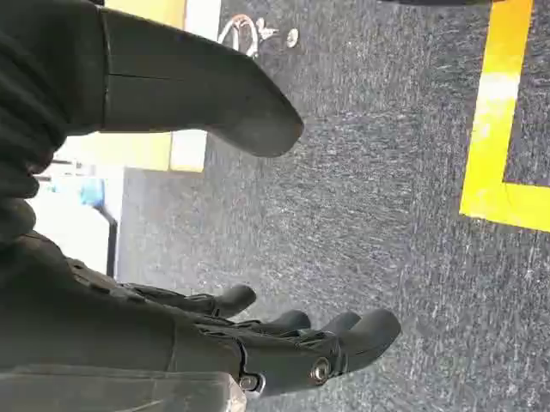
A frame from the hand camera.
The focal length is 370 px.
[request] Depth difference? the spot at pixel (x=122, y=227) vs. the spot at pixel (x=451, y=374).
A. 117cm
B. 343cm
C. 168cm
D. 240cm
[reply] C
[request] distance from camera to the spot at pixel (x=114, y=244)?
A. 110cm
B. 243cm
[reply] B
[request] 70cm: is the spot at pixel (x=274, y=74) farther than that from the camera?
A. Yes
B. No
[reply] A
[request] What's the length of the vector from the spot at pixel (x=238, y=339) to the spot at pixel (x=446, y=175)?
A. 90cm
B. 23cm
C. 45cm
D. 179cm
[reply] C
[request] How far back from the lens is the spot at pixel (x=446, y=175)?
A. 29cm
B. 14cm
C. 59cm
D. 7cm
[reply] C
